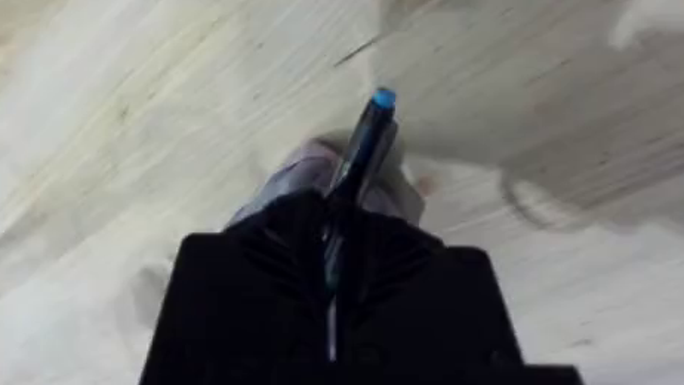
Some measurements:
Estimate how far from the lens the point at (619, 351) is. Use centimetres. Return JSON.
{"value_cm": 32.3}

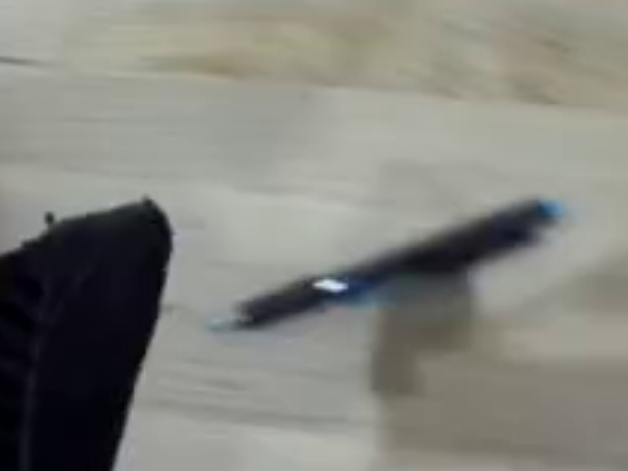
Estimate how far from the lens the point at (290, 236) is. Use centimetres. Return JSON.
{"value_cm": 44.0}

